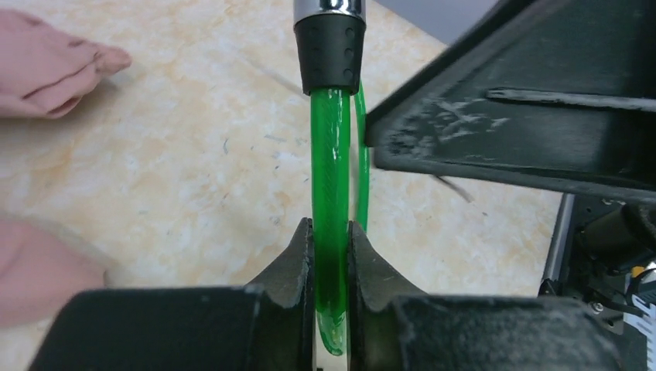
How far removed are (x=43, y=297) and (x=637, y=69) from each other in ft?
1.06

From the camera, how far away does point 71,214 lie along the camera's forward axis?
0.28 meters

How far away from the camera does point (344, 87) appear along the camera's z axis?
9.6 cm

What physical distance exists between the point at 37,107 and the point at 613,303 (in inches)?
22.67

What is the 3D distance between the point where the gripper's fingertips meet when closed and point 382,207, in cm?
22.1

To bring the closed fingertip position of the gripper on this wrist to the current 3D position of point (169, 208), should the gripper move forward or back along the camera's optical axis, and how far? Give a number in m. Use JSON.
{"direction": "forward", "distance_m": 0.156}

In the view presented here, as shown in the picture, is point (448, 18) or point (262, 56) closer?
point (262, 56)

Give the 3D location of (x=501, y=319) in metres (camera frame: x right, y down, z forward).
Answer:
(0.016, 0.013, 0.032)

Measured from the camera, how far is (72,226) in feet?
0.91

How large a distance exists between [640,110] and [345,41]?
0.08 meters

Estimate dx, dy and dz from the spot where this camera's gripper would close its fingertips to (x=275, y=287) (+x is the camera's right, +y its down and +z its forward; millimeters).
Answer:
(-13, 4, -72)

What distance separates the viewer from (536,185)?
0.295 feet

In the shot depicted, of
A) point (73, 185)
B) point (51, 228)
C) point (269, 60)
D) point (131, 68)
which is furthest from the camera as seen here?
point (269, 60)

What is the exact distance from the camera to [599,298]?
0.35 meters

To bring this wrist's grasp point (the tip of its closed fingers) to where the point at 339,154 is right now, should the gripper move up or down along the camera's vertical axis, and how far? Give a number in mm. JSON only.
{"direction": "up", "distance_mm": 29}

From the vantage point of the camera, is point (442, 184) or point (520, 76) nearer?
point (520, 76)

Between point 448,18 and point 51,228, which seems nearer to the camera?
point 51,228

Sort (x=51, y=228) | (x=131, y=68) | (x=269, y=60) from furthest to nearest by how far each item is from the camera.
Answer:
(x=269, y=60), (x=131, y=68), (x=51, y=228)

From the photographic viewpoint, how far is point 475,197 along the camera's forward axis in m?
0.41

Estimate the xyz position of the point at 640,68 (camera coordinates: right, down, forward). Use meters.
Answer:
(0.076, -0.029, 0.082)

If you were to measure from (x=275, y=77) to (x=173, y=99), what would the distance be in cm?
12.6

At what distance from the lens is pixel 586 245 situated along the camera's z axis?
384mm

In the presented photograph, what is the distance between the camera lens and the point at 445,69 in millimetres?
84

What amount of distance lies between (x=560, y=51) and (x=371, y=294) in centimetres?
7.5

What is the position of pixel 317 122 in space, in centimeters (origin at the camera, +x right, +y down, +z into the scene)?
(-0.5, -1.9, 9.9)

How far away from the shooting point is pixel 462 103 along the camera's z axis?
0.09 m
